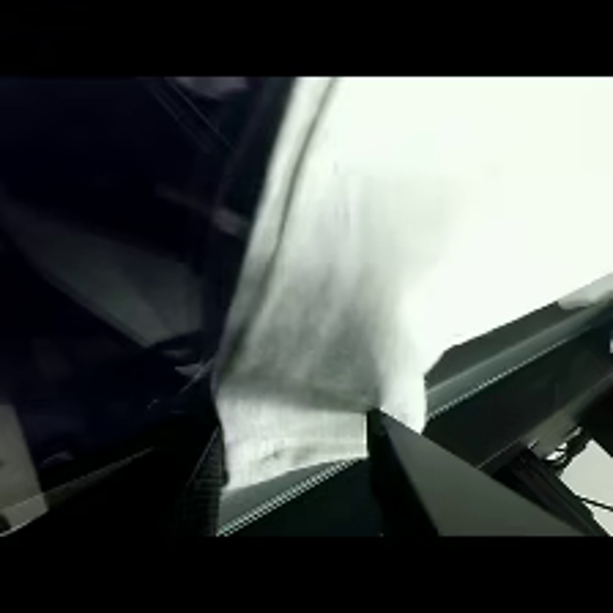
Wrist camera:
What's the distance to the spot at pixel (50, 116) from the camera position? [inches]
3.9 inches, roughly.
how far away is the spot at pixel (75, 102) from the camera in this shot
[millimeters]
Depth: 100 millimeters.
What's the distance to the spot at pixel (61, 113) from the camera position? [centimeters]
Approximately 10.0 centimeters.
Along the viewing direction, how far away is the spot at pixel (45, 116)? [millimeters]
Maybe 99 millimeters.
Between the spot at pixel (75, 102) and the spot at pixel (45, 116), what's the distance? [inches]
The distance is about 0.2 inches.
